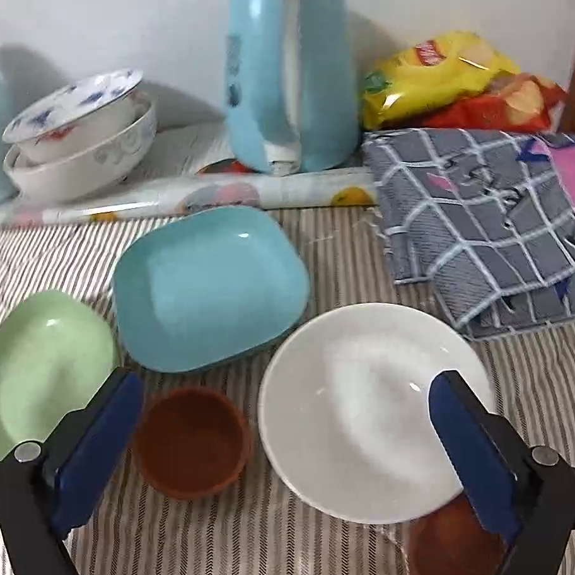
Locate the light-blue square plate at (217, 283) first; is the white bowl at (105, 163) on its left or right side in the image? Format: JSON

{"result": "left"}

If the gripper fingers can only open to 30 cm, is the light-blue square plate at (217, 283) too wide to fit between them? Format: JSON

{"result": false}

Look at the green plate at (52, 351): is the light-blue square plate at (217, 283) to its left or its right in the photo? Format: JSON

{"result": "right"}

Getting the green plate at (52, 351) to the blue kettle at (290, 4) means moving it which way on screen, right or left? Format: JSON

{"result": "right"}

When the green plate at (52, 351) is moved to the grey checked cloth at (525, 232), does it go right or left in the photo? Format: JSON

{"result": "right"}

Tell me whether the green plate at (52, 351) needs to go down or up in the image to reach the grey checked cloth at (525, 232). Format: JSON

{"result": "up"}

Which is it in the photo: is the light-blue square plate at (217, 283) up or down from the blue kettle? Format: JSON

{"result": "down"}

